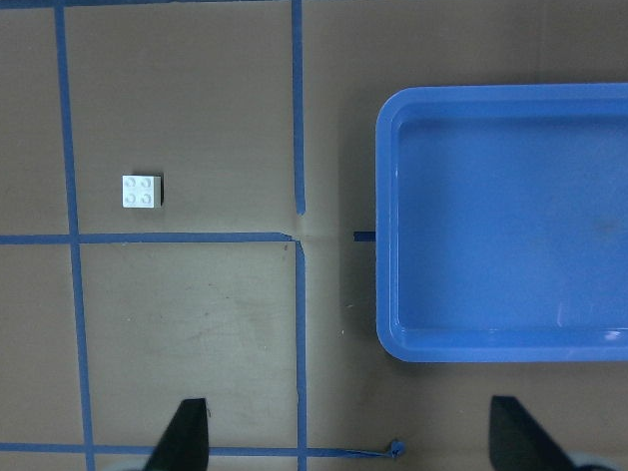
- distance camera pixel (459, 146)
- 18.1 inches from the camera.
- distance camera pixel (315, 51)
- 18.1 inches from the camera.
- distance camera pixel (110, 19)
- 18.3 inches from the camera.
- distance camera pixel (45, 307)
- 19.9 inches from the camera.
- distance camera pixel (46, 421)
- 20.5 inches from the camera.
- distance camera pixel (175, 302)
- 19.6 inches from the camera.
